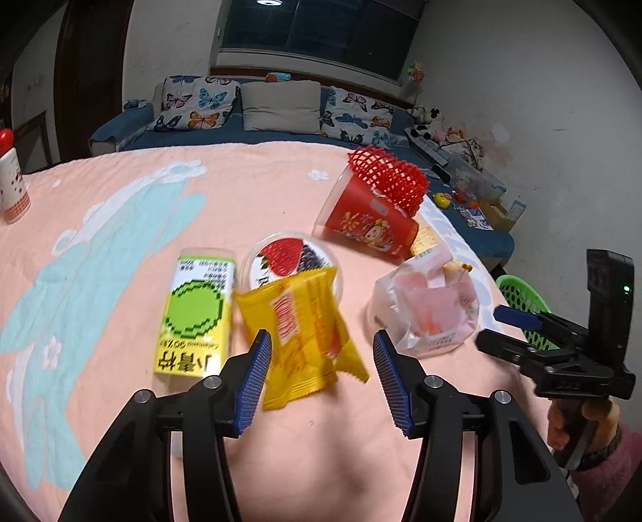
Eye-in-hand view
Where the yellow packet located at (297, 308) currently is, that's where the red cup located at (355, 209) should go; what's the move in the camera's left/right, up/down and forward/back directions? 6 cm left, 10 cm down and 10 cm back.
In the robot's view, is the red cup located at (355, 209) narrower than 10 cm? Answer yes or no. Yes.
